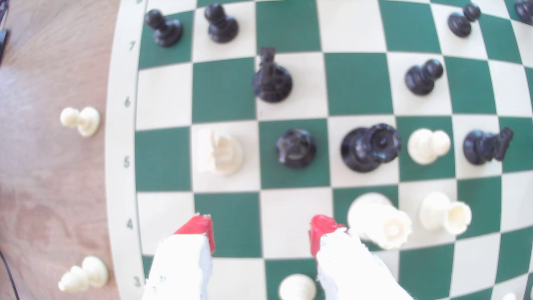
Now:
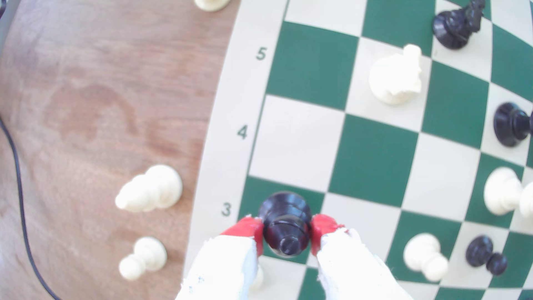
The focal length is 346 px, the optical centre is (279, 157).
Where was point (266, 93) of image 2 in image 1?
[137, 192]
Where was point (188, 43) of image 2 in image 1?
[83, 164]
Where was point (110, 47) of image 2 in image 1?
[40, 175]
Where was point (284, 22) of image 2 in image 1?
[136, 131]
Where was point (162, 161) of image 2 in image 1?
[91, 253]
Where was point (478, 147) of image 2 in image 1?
[328, 185]
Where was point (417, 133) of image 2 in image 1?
[258, 192]
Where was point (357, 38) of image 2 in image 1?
[189, 127]
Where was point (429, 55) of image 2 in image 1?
[254, 118]
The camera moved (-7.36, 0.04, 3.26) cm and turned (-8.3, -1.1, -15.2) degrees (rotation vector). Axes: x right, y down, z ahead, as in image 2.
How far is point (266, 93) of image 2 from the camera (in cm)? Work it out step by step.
Same point in image 1: (137, 192)
Lens distortion: too large to triangulate
Depth ~ 15.4 cm
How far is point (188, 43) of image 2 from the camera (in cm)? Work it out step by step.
Same point in image 1: (83, 164)
Lens distortion: too large to triangulate
Depth ~ 15.7 cm
